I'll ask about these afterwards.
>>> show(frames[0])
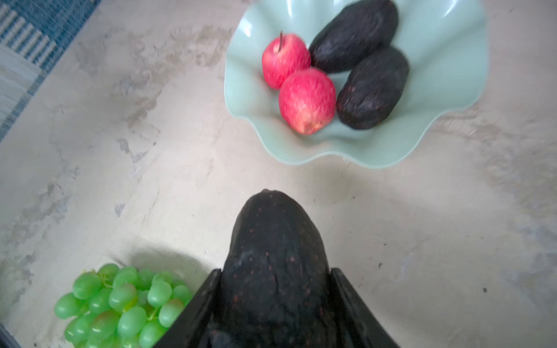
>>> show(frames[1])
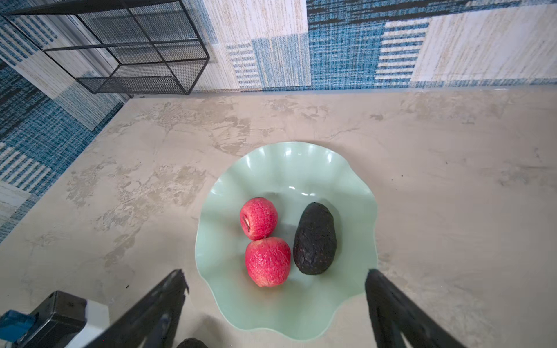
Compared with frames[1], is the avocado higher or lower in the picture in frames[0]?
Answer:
higher
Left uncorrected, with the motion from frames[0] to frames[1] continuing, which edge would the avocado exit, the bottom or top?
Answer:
bottom
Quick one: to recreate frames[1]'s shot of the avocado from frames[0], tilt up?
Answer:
yes
